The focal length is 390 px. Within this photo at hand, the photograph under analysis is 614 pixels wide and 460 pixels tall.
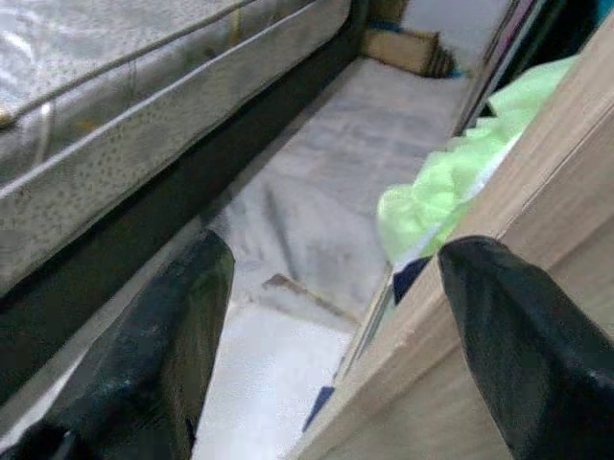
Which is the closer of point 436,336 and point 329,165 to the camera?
point 436,336

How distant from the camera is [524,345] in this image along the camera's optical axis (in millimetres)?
67

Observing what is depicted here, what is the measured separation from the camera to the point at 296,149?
1.118 meters

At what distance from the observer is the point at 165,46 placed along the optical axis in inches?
24.39

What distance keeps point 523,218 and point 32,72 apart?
0.609 metres

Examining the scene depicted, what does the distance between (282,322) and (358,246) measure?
271 millimetres

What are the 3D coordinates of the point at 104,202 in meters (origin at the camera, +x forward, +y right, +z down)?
(0.616, -0.321, -0.037)

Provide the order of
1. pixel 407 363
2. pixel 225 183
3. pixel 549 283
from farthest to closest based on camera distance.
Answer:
1. pixel 225 183
2. pixel 407 363
3. pixel 549 283

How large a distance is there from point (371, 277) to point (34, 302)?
62.9 centimetres

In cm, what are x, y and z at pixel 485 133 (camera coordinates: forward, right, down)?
(56.8, 26.0, -13.5)

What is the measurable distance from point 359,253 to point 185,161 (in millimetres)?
436

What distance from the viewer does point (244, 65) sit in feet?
2.622

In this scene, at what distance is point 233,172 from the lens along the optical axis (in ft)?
3.256

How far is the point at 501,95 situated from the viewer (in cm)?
51.5

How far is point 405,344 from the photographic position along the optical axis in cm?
12.4

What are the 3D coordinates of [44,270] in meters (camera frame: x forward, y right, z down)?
(0.571, -0.384, 0.065)

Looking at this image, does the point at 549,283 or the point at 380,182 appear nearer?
the point at 549,283

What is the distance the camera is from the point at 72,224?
22.77 inches

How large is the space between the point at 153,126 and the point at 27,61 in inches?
6.95

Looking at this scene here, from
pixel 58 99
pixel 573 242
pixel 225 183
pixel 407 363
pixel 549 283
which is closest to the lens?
pixel 549 283

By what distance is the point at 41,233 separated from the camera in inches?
21.18

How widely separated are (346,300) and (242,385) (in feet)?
0.906

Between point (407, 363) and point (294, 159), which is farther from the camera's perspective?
point (294, 159)
